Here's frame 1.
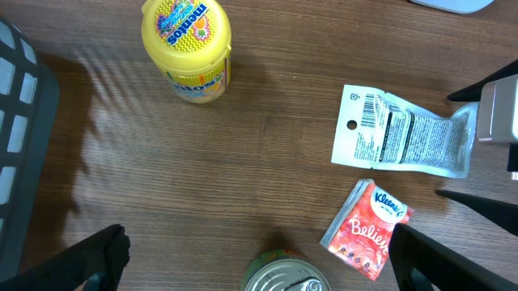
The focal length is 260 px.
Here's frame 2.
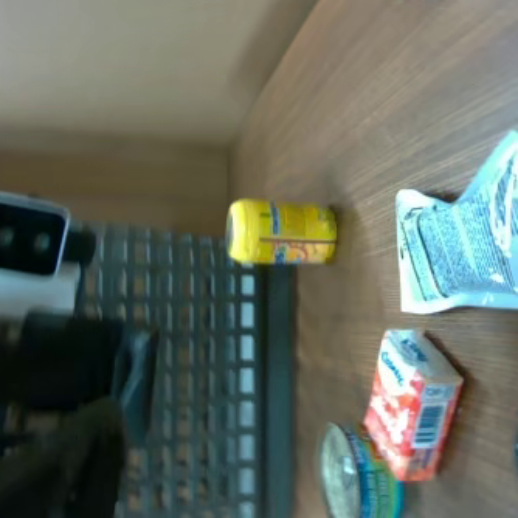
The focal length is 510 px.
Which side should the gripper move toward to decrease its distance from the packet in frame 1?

Right

